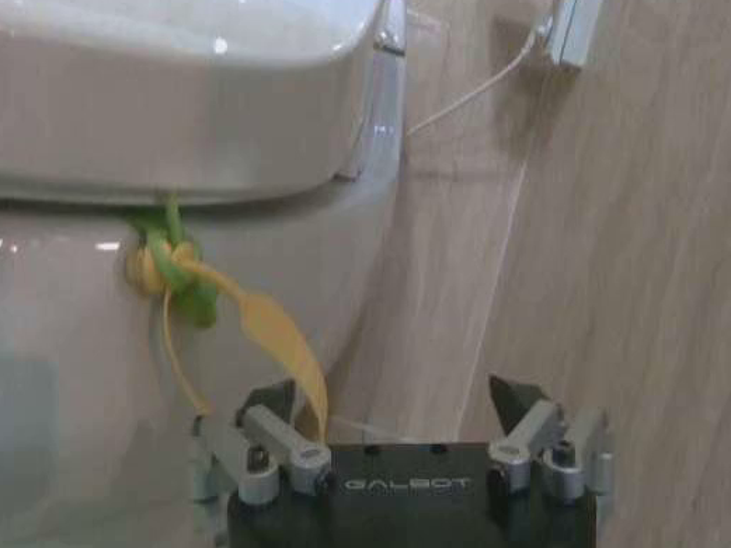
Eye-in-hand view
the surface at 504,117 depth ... 73.0 centimeters
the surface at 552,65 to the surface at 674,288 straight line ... 42.4 centimeters
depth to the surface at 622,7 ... 56.1 centimeters
